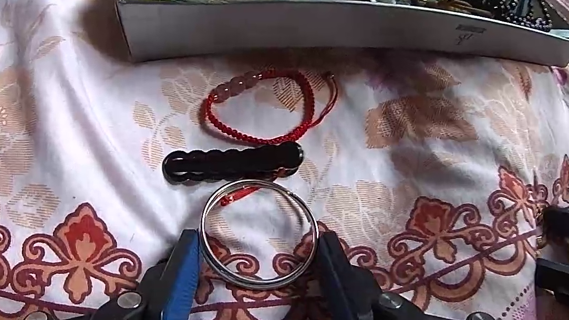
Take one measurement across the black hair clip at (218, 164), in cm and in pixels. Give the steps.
Real size ~ 5.8 cm
Endpoints: (162, 169), (303, 158)
Size in pixels = sqrt((303 - 162)**2 + (169 - 158)**2) = 141 px
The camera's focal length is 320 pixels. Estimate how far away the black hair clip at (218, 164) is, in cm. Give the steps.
Depth = focal length * real size / size in pixels = 320 * 5.8 / 141 = 13.2 cm
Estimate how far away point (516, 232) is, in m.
0.101
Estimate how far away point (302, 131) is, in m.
0.153
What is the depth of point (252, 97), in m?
0.154
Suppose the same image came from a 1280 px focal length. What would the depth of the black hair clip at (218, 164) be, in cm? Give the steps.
Depth = focal length * real size / size in pixels = 1280 * 5.8 / 141 = 52.7 cm
